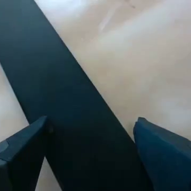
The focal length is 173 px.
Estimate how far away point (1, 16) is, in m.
0.138
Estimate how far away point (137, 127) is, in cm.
10.0
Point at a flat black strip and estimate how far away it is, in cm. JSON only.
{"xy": [46, 69], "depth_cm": 12.0}
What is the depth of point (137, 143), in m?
0.101
